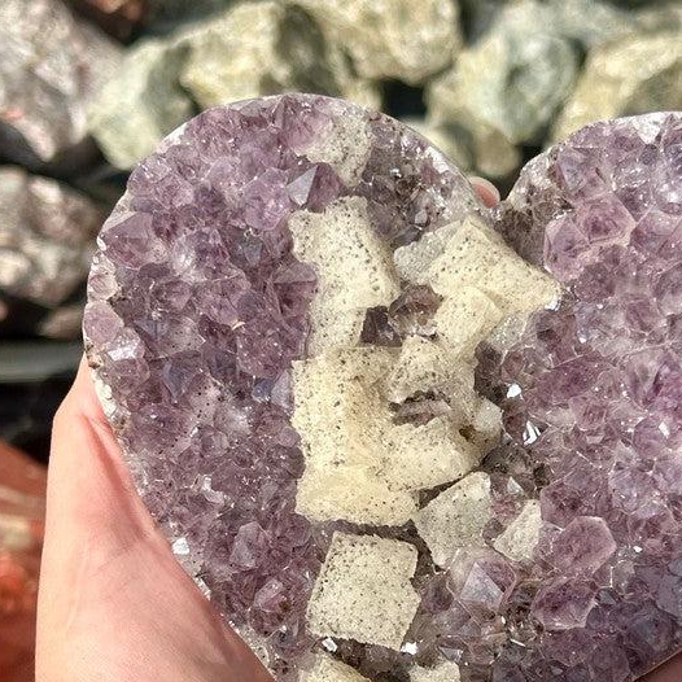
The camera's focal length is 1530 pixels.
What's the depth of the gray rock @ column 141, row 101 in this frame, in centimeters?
70.8 cm

